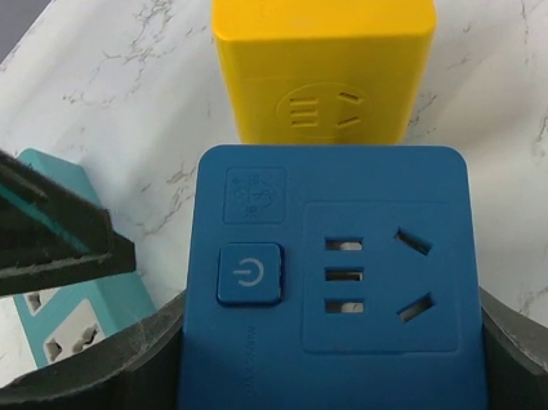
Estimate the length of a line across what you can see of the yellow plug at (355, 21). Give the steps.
True size ≈ 5.7 cm
Endpoints: (213, 21), (435, 21)
Size in pixels = 435 − 213 = 222 px
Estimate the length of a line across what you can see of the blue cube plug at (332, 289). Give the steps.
True size ≈ 5.9 cm
Endpoints: (187, 289), (477, 289)
Size in pixels = 477 − 187 = 290 px
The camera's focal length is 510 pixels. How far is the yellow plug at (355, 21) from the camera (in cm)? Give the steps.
Distance from the camera = focal length × true size / size in pixels = 510 × 5.7 / 222 = 13.1 cm
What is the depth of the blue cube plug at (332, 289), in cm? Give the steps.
Distance from the camera = focal length × true size / size in pixels = 510 × 5.9 / 290 = 10.4 cm
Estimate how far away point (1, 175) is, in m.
0.125
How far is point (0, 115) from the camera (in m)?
0.360
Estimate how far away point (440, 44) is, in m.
0.223
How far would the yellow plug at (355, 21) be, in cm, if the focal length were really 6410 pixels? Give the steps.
Distance from the camera = focal length × true size / size in pixels = 6410 × 5.7 / 222 = 164.6 cm
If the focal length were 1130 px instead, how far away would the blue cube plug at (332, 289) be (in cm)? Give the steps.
Distance from the camera = focal length × true size / size in pixels = 1130 × 5.9 / 290 = 23.0 cm
